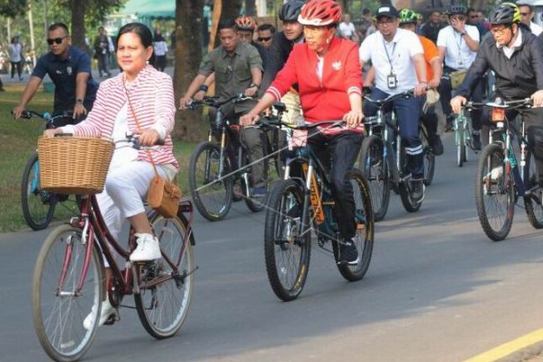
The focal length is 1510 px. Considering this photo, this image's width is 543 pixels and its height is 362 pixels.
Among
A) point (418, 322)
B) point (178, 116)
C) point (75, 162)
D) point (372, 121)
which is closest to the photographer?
point (75, 162)

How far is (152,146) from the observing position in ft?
24.9

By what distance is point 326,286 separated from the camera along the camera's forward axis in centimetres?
1001

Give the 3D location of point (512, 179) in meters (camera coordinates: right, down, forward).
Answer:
(1.92, -0.01, 11.98)

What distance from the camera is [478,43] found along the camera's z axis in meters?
21.8

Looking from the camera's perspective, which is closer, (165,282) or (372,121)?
(165,282)

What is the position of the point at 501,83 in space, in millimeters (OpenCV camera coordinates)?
(1920, -810, 12560)

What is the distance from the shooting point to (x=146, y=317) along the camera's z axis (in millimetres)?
7949

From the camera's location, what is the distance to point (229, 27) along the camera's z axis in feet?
49.6

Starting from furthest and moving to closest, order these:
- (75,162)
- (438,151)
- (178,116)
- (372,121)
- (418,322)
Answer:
1. (178,116)
2. (438,151)
3. (372,121)
4. (418,322)
5. (75,162)

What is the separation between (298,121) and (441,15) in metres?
21.3

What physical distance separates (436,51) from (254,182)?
7.61 feet

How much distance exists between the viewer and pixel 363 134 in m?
9.93

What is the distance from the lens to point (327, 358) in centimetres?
756

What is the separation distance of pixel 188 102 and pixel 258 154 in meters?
0.86

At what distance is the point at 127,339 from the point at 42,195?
5.51 metres

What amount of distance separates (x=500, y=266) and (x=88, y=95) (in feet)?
17.6

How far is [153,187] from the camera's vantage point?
25.2ft

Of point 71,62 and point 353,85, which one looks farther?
point 71,62

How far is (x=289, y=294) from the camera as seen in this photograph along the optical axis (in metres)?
9.36

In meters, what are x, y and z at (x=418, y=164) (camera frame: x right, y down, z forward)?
(1.38, -0.16, 14.17)

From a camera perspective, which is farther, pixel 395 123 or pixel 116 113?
pixel 395 123

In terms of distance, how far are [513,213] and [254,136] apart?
2.80 meters
